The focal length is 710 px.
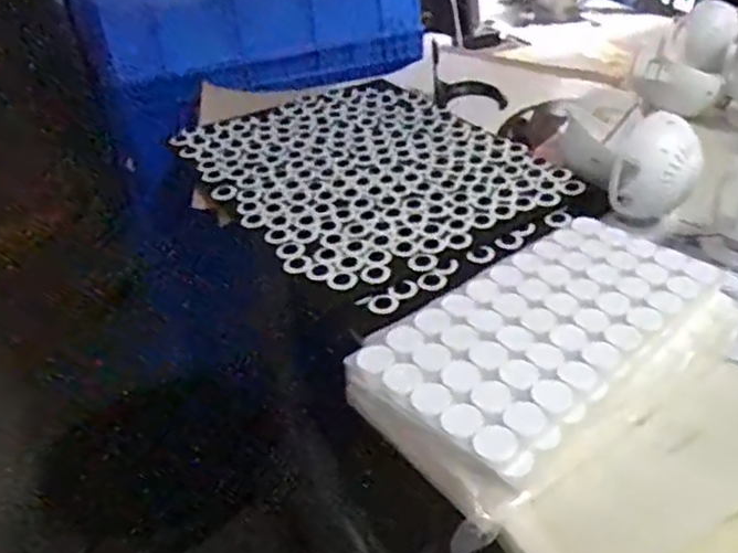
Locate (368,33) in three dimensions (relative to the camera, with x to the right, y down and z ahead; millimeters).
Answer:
(1, -393, 1172)

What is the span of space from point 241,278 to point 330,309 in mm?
96

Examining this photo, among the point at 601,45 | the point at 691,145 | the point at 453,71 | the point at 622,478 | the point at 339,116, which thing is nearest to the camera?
the point at 622,478

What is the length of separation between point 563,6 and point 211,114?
809 millimetres

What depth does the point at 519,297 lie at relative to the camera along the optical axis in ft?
1.959

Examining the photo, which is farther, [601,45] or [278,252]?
[601,45]

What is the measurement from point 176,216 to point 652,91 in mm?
707

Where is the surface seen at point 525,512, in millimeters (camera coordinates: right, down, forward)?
(107, 161, 475)

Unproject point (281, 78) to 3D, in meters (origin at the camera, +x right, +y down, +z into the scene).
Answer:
(-0.135, -0.310, 1.151)

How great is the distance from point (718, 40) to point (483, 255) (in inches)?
22.64

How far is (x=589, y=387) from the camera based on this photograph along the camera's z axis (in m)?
0.504

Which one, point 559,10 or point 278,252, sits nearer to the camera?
point 278,252

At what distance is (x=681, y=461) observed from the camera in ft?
1.673

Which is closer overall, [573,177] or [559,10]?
[573,177]

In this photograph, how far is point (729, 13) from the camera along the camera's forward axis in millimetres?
1021

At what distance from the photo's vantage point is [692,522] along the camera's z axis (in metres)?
0.469

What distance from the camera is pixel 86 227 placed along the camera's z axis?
2.279 feet

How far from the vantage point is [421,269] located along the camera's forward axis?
2.361ft

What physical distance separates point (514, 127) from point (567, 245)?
391 millimetres

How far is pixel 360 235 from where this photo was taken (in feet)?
2.537

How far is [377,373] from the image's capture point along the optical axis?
1.753 ft

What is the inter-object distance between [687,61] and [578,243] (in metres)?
0.564

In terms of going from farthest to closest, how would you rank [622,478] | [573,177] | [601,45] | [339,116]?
1. [601,45]
2. [339,116]
3. [573,177]
4. [622,478]
